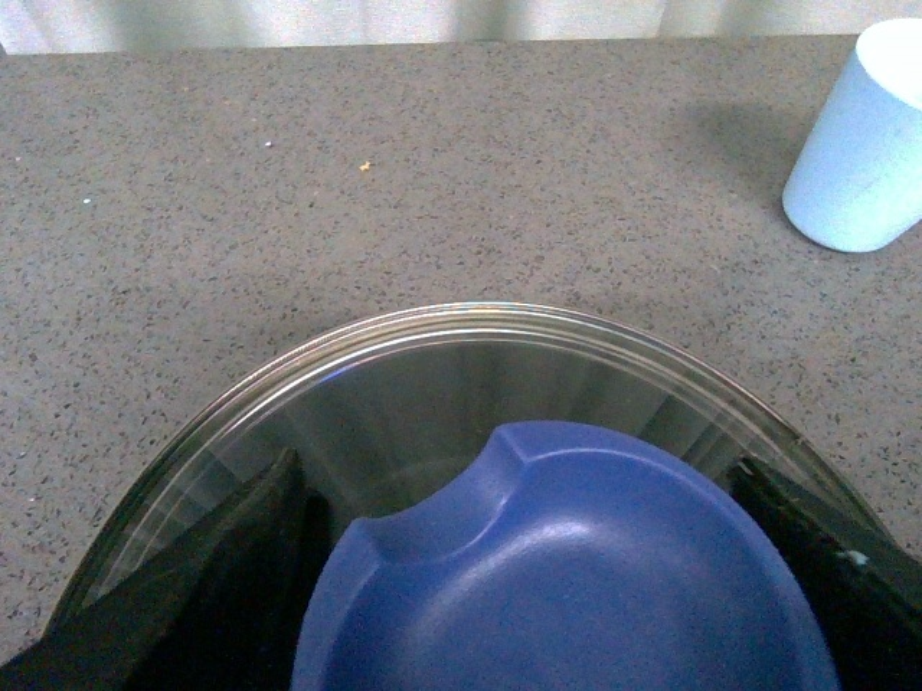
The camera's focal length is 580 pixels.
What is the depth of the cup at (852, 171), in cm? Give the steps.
Actual size: about 9.1 cm
Opposite edges: (852, 52), (852, 252)
Size in pixels = 252 - 52 = 200 px
Depth = focal length * actual size / size in pixels = 580 * 9.1 / 200 = 26.4 cm
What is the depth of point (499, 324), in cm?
14.3
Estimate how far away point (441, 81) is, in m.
0.35
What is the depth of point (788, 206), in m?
0.29
